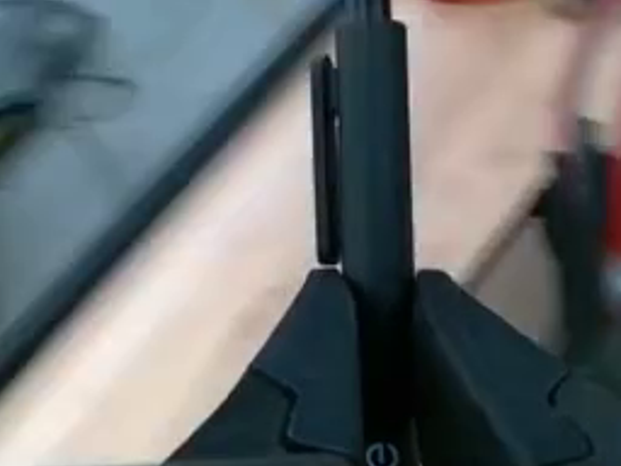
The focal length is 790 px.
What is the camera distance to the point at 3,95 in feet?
8.768

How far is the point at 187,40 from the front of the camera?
2.511 meters

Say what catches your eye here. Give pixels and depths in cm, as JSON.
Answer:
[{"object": "dark pen", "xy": [367, 108], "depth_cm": 10.3}]

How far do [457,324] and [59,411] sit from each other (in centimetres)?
39.9

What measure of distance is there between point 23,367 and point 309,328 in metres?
0.437

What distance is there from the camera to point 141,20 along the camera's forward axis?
2.750 metres

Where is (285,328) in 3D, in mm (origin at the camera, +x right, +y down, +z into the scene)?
(-3, 10, 89)

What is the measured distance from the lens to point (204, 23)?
2545 mm

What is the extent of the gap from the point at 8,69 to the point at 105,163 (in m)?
0.872

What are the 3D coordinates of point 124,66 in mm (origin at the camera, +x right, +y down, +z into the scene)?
(-616, -553, 2568)

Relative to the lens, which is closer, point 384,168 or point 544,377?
point 544,377

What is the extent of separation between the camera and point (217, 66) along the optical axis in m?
2.333

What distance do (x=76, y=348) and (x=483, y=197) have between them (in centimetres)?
25.4

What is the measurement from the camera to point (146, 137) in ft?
7.303

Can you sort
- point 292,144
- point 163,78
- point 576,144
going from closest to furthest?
point 576,144
point 292,144
point 163,78

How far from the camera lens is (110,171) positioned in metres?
2.182

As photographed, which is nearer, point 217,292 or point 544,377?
point 544,377

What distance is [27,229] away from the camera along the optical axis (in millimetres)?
2145
